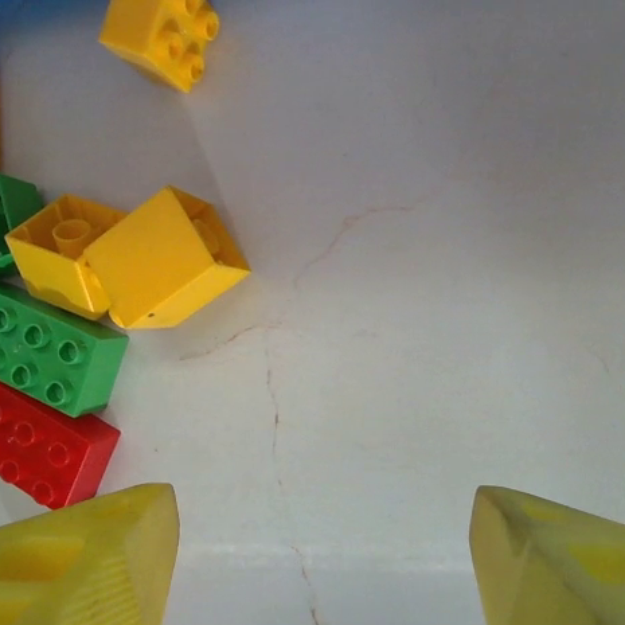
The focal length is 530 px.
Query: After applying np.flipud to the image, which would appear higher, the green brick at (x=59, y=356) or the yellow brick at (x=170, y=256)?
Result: the green brick
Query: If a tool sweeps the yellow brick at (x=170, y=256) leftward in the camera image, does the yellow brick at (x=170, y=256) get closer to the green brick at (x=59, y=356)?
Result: yes
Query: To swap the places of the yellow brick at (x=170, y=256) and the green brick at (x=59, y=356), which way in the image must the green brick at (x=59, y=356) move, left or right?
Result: right
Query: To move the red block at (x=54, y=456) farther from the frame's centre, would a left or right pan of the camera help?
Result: right
